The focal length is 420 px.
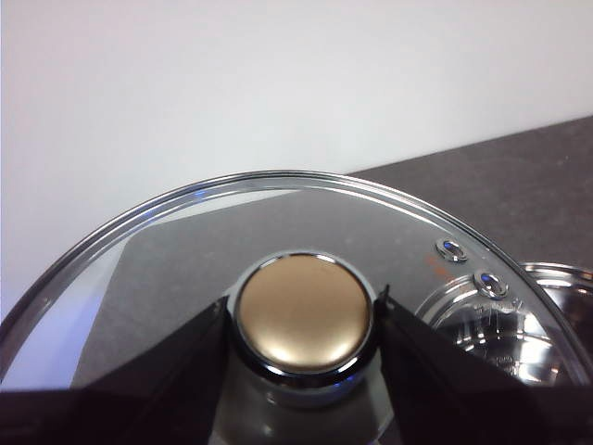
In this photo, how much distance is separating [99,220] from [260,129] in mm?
346

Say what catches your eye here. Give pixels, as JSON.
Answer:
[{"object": "lid", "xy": [184, 241]}]

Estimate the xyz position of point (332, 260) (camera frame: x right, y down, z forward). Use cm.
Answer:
(0.9, 1.2, 12.8)

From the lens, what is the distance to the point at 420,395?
9.4 centimetres

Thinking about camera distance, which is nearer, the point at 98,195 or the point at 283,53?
the point at 283,53

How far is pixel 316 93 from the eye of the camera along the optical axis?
726mm

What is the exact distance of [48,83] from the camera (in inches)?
25.14

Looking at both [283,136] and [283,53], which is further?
[283,136]

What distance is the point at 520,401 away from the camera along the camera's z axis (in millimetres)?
59

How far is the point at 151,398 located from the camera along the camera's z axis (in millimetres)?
77

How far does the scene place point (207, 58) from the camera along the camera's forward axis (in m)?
0.662

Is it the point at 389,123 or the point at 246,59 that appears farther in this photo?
the point at 389,123

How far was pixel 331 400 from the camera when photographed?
0.381ft

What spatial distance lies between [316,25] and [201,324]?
644mm

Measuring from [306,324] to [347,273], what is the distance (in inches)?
0.84

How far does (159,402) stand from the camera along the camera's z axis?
79 millimetres

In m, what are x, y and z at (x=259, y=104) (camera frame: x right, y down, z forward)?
(-0.075, -0.203, 0.720)

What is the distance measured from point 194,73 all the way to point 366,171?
38.9 cm
